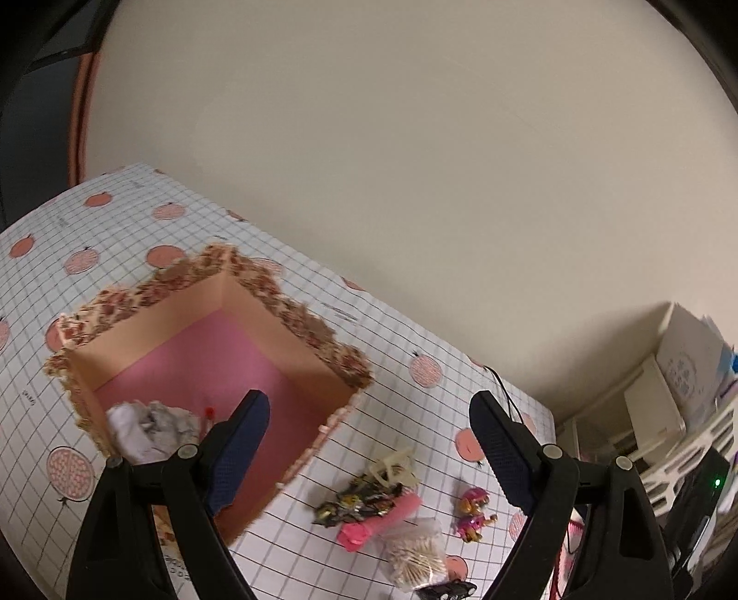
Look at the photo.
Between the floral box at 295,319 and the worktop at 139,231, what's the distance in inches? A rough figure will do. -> 15 in.
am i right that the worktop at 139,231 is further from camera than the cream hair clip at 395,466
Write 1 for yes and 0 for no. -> 1
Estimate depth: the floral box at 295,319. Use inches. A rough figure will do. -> 11 in.
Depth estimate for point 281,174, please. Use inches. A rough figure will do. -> 18 in.
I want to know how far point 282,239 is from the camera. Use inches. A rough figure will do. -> 21 in.
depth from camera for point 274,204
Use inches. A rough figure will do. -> 20 in.
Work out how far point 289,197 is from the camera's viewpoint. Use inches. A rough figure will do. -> 19 in.
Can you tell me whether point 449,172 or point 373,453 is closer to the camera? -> Point 373,453.
